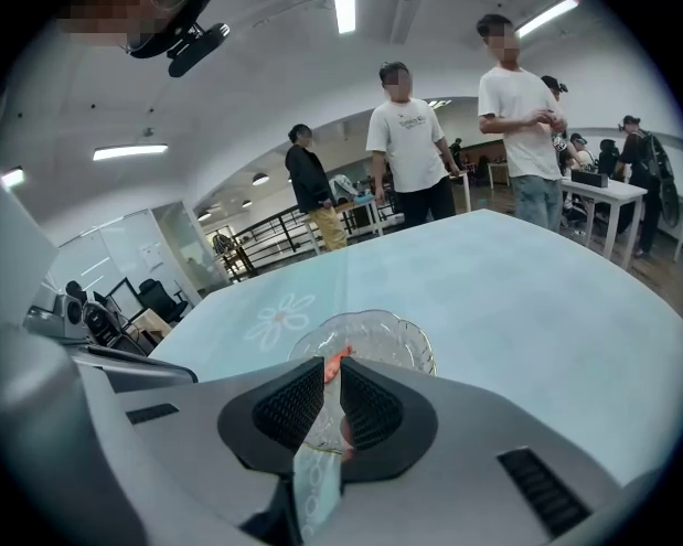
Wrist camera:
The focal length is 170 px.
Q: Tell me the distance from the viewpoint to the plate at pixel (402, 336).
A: The camera is 16.9 centimetres from the plate at pixel (402, 336).
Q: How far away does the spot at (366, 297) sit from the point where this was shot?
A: Estimated at 28.0 centimetres.
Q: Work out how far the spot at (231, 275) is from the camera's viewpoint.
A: Depth: 363.2 centimetres.
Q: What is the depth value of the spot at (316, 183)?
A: Looks like 128.3 centimetres.
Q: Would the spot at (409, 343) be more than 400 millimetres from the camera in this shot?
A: No.
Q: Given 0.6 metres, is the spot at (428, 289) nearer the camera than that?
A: Yes.
